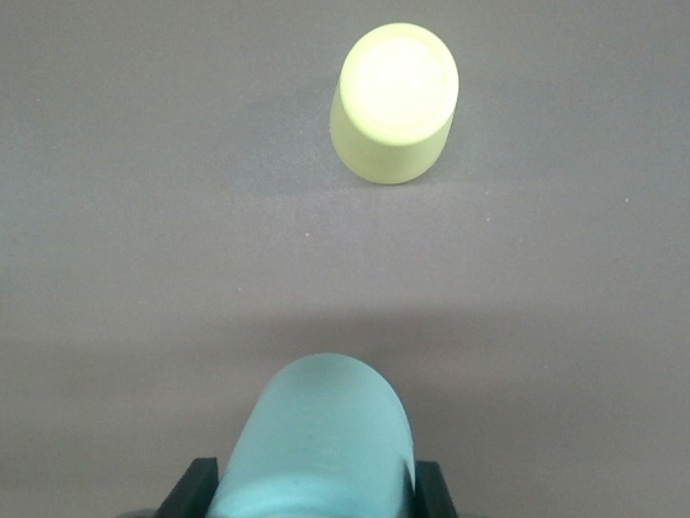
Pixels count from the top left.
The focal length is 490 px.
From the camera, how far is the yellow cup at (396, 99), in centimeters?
23.1 centimeters
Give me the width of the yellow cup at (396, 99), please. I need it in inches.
2.2 inches
